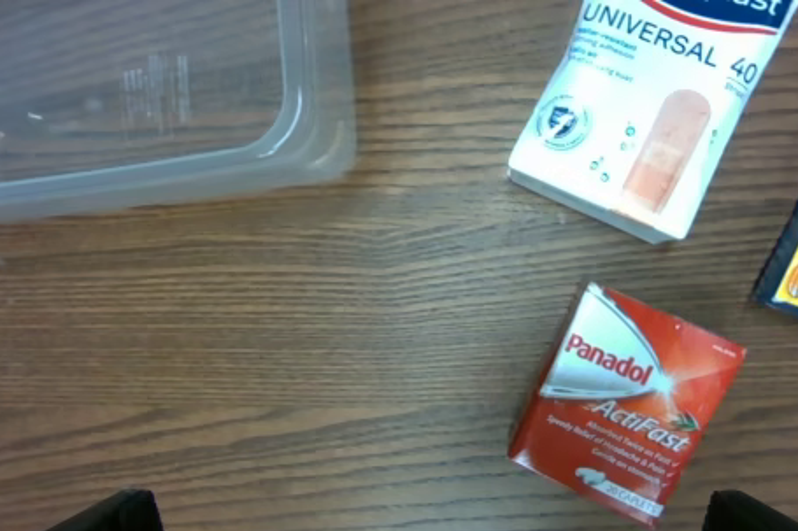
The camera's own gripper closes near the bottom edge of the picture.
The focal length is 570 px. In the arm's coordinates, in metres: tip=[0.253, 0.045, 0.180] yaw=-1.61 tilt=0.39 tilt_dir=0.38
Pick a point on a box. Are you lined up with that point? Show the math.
Box: pixel (641, 370)
Spot straight below the gripper: (488, 355)
Offset right in the picture ≈ 0.066 m
Offset up in the picture ≈ 0.001 m
Picture right, in the arm's axes = (cos(yaw), sin(yaw)) = (cos(-1.61), sin(-1.61)) = (-0.039, -0.999)
Picture up, in the arm's axes = (-sin(yaw), cos(yaw)) = (0.999, -0.039)
Move = offset right * picture right + offset up * picture up = 0.066 * (-0.039, -0.999) + 0.001 * (0.999, -0.039) = (-0.002, -0.066) m
Target = tip + move = (0.253, 0.045) + (-0.002, -0.066) = (0.251, -0.021) m
Distance to move = sqrt((-0.002)^2 + (-0.066)^2) = 0.066 m
Lined up (within 0.02 m)? 0.066 >= 0.02, so no
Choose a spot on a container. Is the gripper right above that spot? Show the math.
Container: pixel (125, 104)
Spot straight below the gripper: (488, 355)
Offset right in the picture ≈ -0.200 m
Offset up in the picture ≈ 0.132 m
Picture right, in the arm's axes = (cos(yaw), sin(yaw)) = (cos(-1.61), sin(-1.61)) = (-0.039, -0.999)
Picture up, in the arm's axes = (-sin(yaw), cos(yaw)) = (0.999, -0.039)
Move = offset right * picture right + offset up * picture up = -0.200 * (-0.039, -0.999) + 0.132 * (0.999, -0.039) = (0.140, 0.195) m
Target = tip + move = (0.253, 0.045) + (0.140, 0.195) = (0.393, 0.240) m
Distance to move = sqrt(0.140^2 + 0.195^2) = 0.240 m
Lined up (within 0.02 m)? 0.240 >= 0.02, so no
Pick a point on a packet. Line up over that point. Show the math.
Packet: pixel (651, 84)
Spot straight below the gripper: (488, 355)
Offset right in the picture ≈ 0.065 m
Offset up in the picture ≈ 0.115 m
Picture right, in the arm's axes = (cos(yaw), sin(yaw)) = (cos(-1.61), sin(-1.61)) = (-0.039, -0.999)
Picture up, in the arm's axes = (-sin(yaw), cos(yaw)) = (0.999, -0.039)
Move = offset right * picture right + offset up * picture up = 0.065 * (-0.039, -0.999) + 0.115 * (0.999, -0.039) = (0.112, -0.069) m
Target = tip + move = (0.253, 0.045) + (0.112, -0.069) = (0.365, -0.024) m
Distance to move = sqrt(0.112^2 + (-0.069)^2) = 0.132 m
Already lined up (within 0.02 m)? 0.132 >= 0.02, so no
